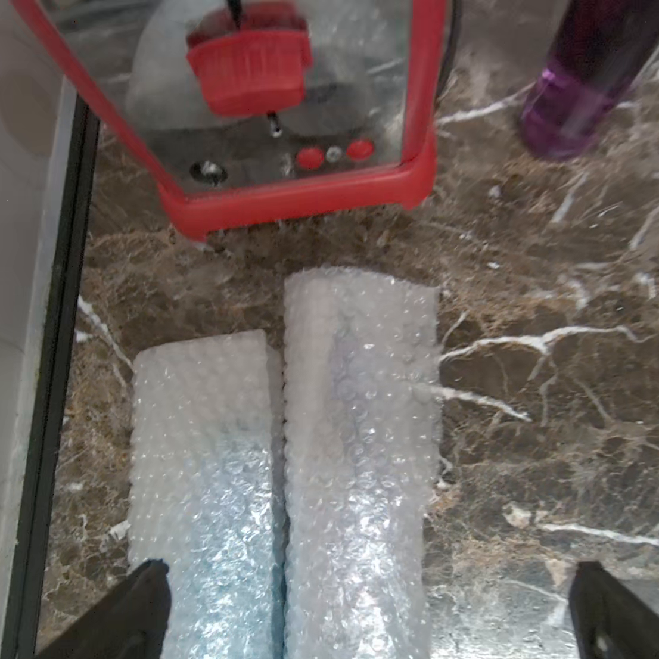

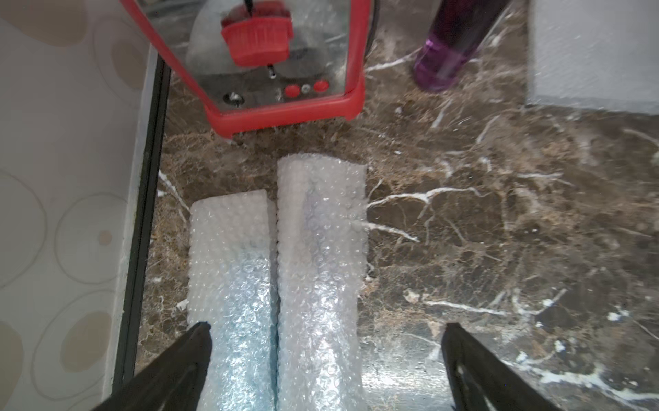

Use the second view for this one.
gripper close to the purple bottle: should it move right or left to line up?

right

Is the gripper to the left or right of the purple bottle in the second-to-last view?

left

